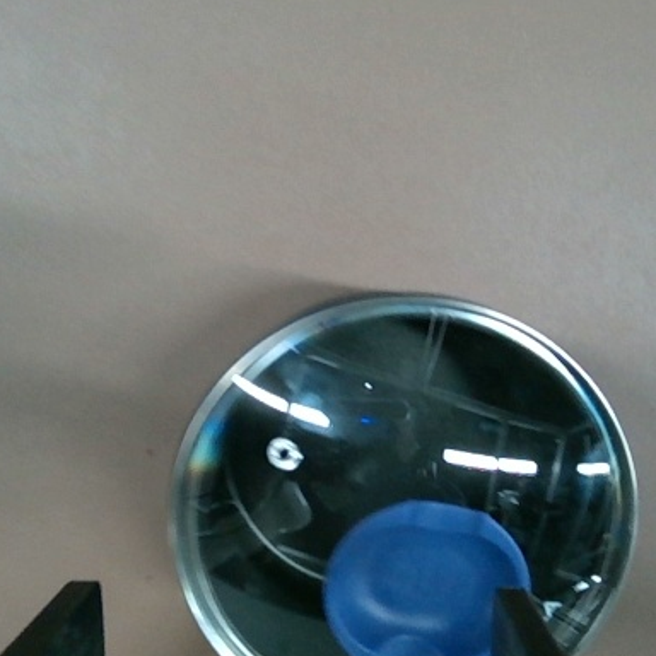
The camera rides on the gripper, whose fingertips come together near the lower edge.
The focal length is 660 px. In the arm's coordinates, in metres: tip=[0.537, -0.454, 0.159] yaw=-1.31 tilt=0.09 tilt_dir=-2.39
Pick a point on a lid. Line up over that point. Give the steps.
Lid: pixel (301, 470)
Going straight down, the gripper lands at: (303, 491)
Offset right in the picture ~ -0.001 m
Offset up in the picture ~ 0.009 m
Picture right, in the arm's axes = (cos(yaw), sin(yaw)) = (cos(-1.31), sin(-1.31)) = (0.258, -0.966)
Picture up, in the arm's axes = (-sin(yaw), cos(yaw)) = (0.966, 0.258)
Move = offset right * picture right + offset up * picture up = -0.001 * (0.258, -0.966) + 0.009 * (0.966, 0.258) = (0.008, 0.003) m
Goal = tip + move = (0.537, -0.454) + (0.008, 0.003) = (0.545, -0.451) m
Length of the move = sqrt(0.008**2 + 0.003**2) = 0.009 m
Lined up before moving (within 0.02 m)? 0.009 < 0.02, so yes
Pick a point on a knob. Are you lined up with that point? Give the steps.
Knob: pixel (421, 581)
Going straight down, the gripper lands at: (303, 491)
Offset right in the picture ~ 0.034 m
Offset up in the picture ~ -0.004 m
Picture right, in the arm's axes = (cos(yaw), sin(yaw)) = (cos(-1.31), sin(-1.31)) = (0.258, -0.966)
Picture up, in the arm's axes = (-sin(yaw), cos(yaw)) = (0.966, 0.258)
Move = offset right * picture right + offset up * picture up = 0.034 * (0.258, -0.966) + (-0.004) * (0.966, 0.258) = (0.005, -0.034) m
Goal = tip + move = (0.537, -0.454) + (0.005, -0.034) = (0.542, -0.488) m
Length of the move = sqrt(0.005**2 + (-0.034)**2) = 0.034 m
Lined up (within 0.02 m)? 0.034 >= 0.02, so no
